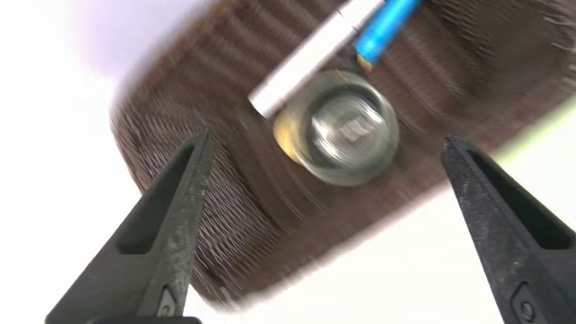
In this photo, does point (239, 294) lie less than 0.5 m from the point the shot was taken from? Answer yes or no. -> yes
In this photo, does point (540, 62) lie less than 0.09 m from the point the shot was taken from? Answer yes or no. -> no
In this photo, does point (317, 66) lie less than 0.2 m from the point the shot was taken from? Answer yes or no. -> no
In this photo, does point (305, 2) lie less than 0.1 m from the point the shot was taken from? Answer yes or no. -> no
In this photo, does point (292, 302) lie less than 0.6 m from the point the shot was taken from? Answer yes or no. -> yes
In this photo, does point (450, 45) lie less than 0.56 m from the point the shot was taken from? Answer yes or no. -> yes
